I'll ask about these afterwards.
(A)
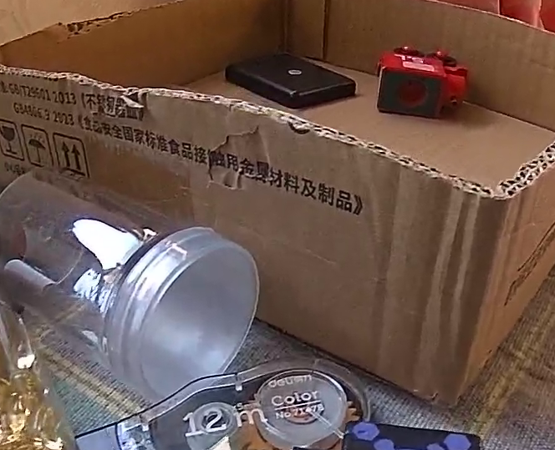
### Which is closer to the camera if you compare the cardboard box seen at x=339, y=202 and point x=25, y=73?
The cardboard box seen at x=339, y=202.

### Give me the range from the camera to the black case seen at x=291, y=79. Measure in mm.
370mm.

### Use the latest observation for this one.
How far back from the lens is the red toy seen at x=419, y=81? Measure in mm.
340mm.

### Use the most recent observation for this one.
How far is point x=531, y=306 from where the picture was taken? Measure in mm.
229mm.

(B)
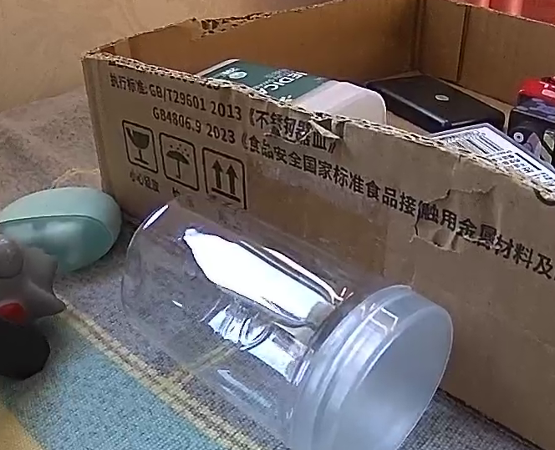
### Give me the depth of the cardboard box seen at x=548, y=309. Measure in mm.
141mm.

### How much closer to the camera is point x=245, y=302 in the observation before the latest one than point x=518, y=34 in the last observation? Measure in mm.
166mm.

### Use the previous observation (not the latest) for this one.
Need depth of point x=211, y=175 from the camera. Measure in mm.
192mm.

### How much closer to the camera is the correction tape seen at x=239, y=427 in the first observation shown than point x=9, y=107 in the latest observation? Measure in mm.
263mm.

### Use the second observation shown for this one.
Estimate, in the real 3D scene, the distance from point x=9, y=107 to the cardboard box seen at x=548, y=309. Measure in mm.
406mm.

